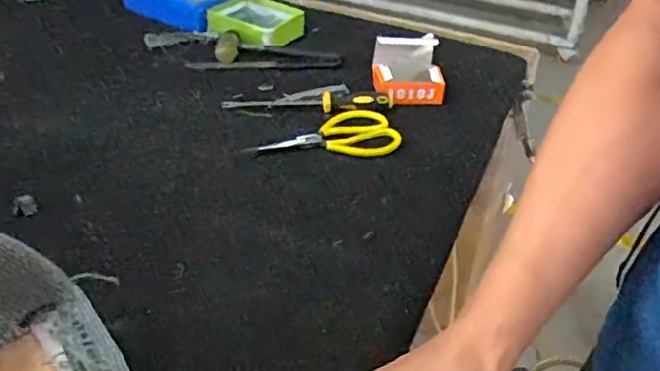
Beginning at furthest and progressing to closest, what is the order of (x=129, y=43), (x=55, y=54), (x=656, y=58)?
(x=129, y=43)
(x=55, y=54)
(x=656, y=58)

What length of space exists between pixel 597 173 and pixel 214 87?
696mm

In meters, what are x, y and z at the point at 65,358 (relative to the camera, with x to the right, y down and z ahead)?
(-0.199, 0.130, 0.489)

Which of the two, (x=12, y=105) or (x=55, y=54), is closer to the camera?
(x=12, y=105)

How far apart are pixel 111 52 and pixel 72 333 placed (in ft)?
2.005

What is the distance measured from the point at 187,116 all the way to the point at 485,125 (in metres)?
0.448

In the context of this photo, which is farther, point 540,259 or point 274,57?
point 274,57

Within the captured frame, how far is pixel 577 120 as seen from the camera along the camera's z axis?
15.44 inches

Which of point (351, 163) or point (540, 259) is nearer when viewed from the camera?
point (540, 259)

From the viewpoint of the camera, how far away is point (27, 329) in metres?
0.521

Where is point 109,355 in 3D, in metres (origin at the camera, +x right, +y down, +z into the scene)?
(-0.173, 0.134, 0.507)

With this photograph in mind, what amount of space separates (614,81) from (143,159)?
59.5 centimetres

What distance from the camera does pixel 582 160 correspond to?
1.234 feet

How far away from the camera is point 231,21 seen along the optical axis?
1.092 m

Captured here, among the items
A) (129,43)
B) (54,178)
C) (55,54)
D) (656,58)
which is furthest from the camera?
(129,43)

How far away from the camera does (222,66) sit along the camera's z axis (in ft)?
3.367

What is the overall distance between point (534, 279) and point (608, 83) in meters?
0.134

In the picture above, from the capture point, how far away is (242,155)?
818 mm

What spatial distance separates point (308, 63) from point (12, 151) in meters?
0.463

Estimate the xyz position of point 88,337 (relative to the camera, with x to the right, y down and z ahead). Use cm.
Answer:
(-19.4, 12.2, 52.0)

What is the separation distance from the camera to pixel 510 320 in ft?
1.206

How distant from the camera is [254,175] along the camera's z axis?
0.807 meters

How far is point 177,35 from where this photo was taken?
42.66 inches
